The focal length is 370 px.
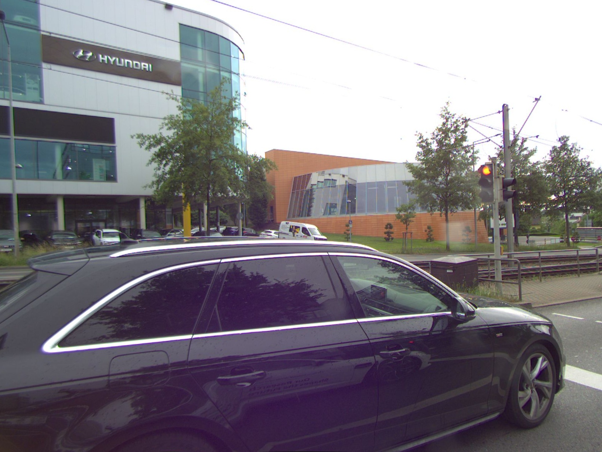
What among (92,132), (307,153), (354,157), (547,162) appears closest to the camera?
(92,132)

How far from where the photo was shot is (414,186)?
39.4 meters

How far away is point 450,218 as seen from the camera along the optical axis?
53.4m

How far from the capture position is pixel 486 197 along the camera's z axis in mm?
8274

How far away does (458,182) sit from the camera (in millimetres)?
33869

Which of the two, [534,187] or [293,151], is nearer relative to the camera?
[534,187]

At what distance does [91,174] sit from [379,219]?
36334mm

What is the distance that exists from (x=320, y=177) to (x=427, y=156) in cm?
2339

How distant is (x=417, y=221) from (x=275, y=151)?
2640cm

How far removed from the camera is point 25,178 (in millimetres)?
28180

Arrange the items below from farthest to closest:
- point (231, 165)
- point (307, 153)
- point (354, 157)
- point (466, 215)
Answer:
point (354, 157), point (307, 153), point (466, 215), point (231, 165)

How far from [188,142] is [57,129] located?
13.2 meters

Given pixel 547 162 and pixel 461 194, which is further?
pixel 547 162

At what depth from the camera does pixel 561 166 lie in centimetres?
4638

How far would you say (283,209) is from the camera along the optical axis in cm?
6419

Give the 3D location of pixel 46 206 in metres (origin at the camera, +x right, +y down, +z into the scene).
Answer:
(-29.82, -2.20, 44.08)

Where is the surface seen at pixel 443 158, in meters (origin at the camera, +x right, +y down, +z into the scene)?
(13.41, -6.04, 34.54)

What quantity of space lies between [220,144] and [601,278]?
19.4m

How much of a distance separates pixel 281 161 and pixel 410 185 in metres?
31.0

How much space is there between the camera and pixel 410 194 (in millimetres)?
34685

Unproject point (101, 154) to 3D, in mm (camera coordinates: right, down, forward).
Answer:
(-16520, -5637, 31049)

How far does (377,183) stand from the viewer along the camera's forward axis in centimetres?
6221

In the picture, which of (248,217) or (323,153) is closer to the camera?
(248,217)
